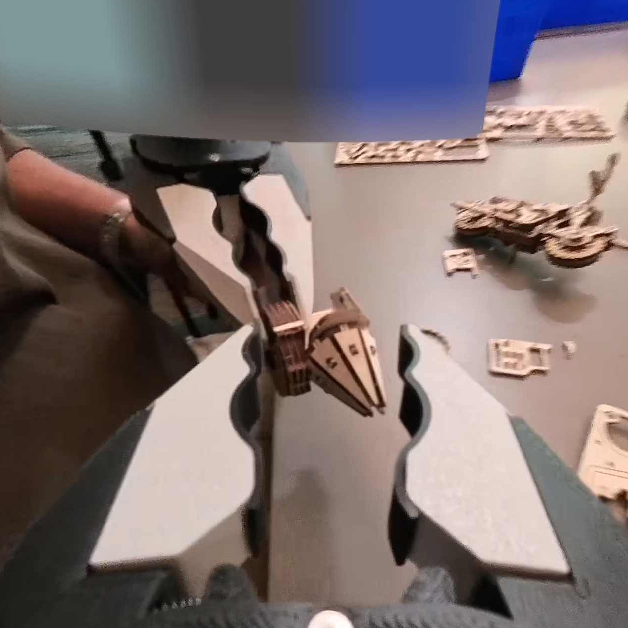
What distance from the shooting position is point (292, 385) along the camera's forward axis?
6.42 inches

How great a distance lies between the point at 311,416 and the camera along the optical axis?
0.236 metres

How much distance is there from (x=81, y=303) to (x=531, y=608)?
0.968 feet

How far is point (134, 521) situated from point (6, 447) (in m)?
0.161

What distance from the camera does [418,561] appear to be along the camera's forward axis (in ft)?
0.226

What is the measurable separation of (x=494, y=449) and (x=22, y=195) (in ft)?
1.168

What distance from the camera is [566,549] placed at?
0.058 m

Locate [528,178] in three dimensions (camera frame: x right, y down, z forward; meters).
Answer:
(0.216, -0.132, 0.412)

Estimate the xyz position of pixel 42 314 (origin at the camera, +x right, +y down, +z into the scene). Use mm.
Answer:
(-159, 3, 244)

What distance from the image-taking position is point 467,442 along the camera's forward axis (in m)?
0.080

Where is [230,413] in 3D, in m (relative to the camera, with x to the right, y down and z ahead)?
(-0.019, 0.023, 0.090)

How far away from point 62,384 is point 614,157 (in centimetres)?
38.9

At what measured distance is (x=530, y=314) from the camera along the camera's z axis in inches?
10.88

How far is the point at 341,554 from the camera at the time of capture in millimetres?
177

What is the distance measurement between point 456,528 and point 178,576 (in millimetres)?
45

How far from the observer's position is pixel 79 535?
0.208 feet

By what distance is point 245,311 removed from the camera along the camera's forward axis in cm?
17.2
